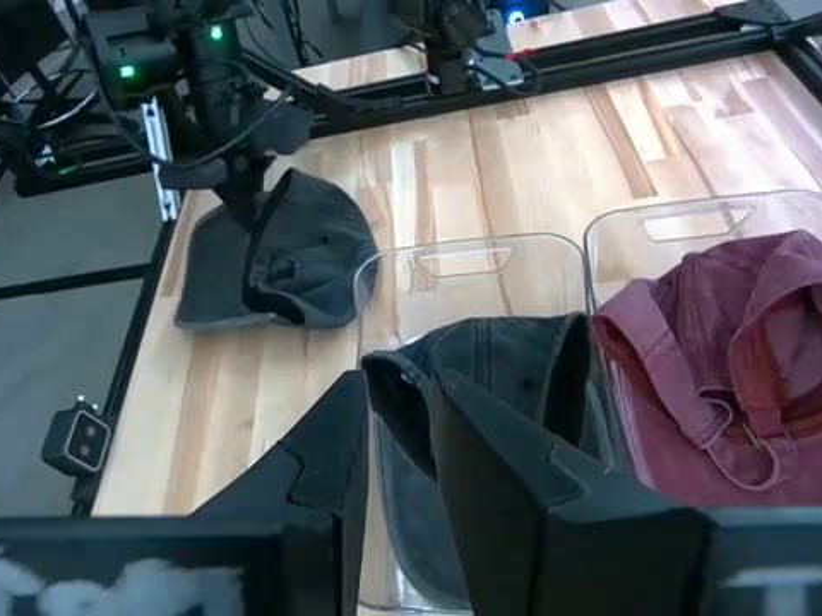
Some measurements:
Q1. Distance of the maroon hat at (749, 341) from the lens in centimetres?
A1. 33.2

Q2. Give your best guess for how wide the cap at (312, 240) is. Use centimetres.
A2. 10.9

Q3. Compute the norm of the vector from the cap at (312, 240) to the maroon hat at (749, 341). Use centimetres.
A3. 37.1

